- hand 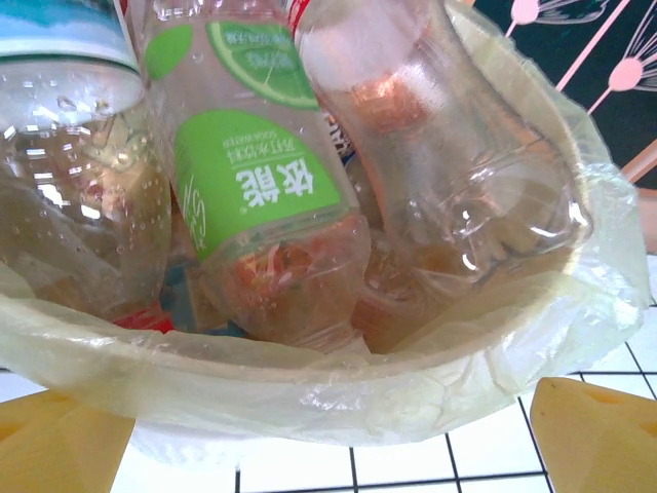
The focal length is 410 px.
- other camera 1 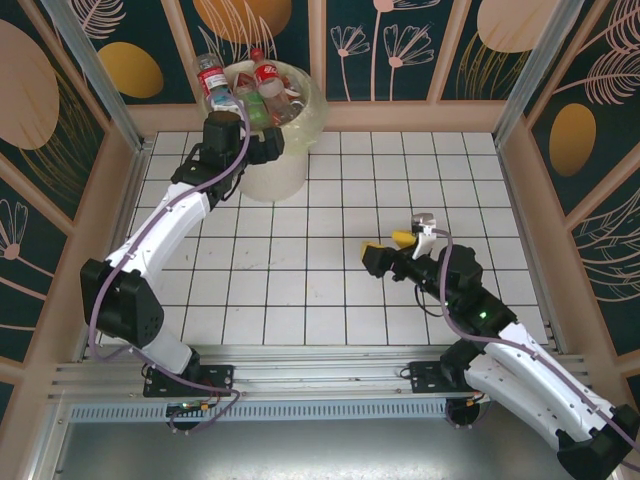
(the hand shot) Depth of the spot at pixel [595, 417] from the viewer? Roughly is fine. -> 7 centimeters or so.
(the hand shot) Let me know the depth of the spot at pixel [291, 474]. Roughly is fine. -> Approximately 34 centimeters.
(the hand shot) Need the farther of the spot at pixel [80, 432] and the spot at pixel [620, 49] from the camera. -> My answer is the spot at pixel [620, 49].
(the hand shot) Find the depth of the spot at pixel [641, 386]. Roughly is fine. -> The depth is 50 centimeters.
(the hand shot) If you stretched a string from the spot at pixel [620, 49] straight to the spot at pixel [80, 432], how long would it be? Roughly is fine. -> Roughly 49 centimeters in a straight line.
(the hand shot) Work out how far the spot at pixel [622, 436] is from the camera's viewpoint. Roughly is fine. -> Roughly 7 centimeters.
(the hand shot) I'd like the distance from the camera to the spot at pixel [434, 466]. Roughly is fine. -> It's about 37 centimeters away.
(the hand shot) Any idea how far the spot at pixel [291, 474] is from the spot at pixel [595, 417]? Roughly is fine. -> Somewhere around 32 centimeters.
